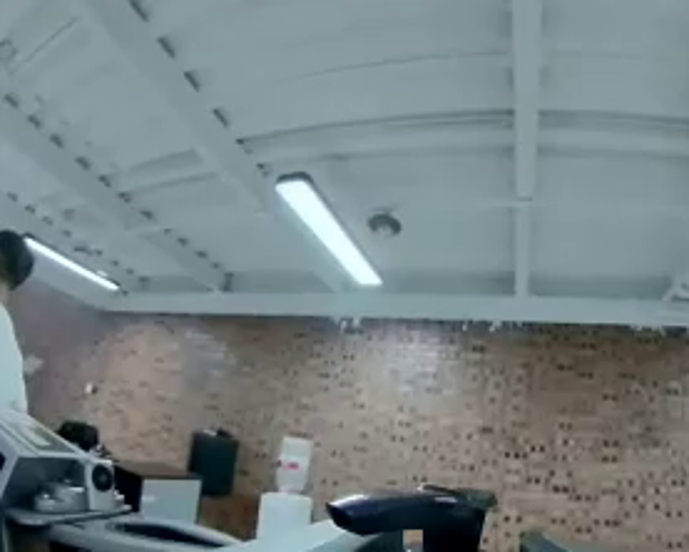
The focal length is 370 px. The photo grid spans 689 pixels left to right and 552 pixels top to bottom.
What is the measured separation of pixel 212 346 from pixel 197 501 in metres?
3.378

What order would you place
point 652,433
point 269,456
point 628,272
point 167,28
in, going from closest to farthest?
point 167,28
point 652,433
point 628,272
point 269,456

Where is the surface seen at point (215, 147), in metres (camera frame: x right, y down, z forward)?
(-1.000, -0.975, 2.930)

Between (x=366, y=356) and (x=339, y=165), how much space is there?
2.244 metres

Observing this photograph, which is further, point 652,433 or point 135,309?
point 135,309

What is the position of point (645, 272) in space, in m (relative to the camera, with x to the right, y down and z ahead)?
(3.145, -0.135, 3.207)

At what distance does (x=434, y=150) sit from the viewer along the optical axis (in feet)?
8.964

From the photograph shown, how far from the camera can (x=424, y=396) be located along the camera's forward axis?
12.743ft

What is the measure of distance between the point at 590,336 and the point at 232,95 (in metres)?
4.010

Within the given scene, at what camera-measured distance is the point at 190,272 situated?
5.359m

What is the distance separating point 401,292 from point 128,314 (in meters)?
5.074

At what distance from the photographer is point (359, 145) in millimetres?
2890

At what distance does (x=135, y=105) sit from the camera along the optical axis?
3.051m

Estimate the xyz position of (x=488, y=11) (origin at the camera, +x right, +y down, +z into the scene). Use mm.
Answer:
(669, -1420, 1720)

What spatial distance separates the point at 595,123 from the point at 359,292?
3.306m

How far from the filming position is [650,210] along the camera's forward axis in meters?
2.415

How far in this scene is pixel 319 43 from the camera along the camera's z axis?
86.77 inches

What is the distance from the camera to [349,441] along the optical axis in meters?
3.989

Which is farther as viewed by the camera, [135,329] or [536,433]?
[135,329]

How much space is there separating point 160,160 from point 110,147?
56.8cm

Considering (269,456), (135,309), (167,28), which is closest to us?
(167,28)

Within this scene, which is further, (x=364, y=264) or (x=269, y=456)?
(x=269, y=456)

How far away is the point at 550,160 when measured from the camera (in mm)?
2435
